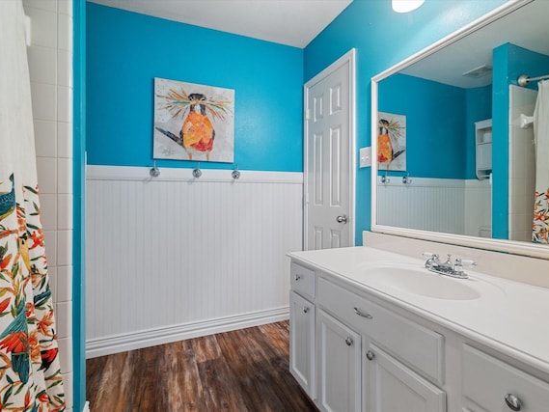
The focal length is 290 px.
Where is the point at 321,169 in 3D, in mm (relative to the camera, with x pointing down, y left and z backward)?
(-304, -396, -2352)

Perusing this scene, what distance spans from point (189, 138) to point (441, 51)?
1.73 metres

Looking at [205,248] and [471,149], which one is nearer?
[471,149]

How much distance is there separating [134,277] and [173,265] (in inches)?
10.6

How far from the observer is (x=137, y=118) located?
212 centimetres

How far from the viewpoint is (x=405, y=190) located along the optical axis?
5.26 ft

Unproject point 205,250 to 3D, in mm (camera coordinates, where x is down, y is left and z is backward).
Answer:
(357, 554, -2313)

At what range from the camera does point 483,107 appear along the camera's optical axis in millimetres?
1184

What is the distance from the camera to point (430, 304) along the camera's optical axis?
0.83 metres

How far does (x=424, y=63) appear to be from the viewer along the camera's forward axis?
145 centimetres

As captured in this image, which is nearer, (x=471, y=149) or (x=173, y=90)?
(x=471, y=149)

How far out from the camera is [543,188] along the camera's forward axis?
983 millimetres

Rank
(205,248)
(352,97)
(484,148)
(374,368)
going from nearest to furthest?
(374,368) → (484,148) → (352,97) → (205,248)

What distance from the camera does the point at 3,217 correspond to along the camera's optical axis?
652 mm

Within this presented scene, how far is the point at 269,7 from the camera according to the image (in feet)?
6.69

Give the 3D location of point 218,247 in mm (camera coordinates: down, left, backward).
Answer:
(340, 454, -2352)

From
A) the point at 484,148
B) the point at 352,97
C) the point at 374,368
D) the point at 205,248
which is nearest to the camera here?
the point at 374,368

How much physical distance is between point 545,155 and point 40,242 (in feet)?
5.65

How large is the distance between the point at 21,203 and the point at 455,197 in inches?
63.0

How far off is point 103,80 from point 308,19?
156cm

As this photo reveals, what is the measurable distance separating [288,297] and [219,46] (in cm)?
222

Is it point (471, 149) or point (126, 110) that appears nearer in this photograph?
point (471, 149)

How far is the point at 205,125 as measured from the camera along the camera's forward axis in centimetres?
228
